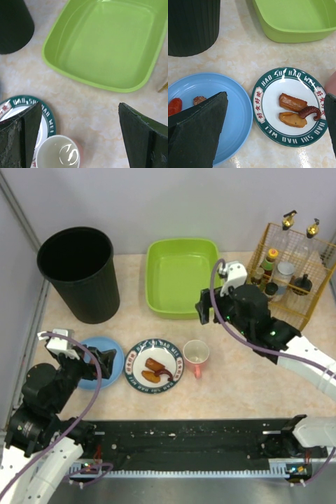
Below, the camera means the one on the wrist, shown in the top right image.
Euclidean distance to the red sausage near [173, 107] from fingertips ... 27.5 cm.
distance from camera to the lime-green tub near [300, 35] ... 46.6 cm.
forward gap from the gripper tips along the approach axis to the blue plate near [190, 84] ... 14.5 cm.
the blue plate near [190, 84] lateral side vs the fingertips ... Left.
